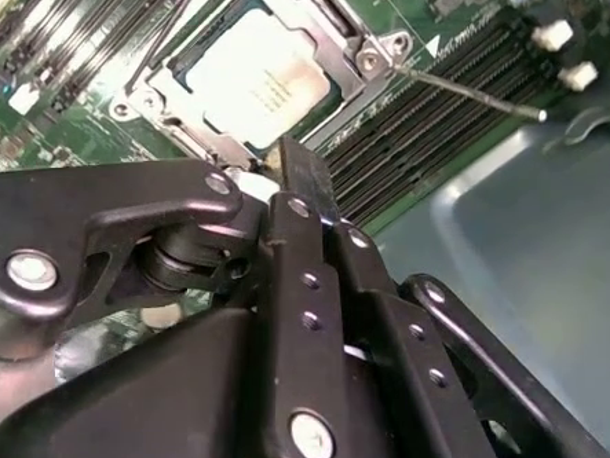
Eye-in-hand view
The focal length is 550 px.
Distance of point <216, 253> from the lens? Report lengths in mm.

Close to 110 millimetres.

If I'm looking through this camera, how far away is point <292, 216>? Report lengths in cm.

Roughly 11 centimetres.

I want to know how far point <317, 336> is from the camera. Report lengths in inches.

It's about 3 inches away.

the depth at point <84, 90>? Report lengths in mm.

198 millimetres.

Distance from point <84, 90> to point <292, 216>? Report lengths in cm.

About 13 centimetres, straight-line.

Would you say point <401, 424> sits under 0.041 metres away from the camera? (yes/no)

No

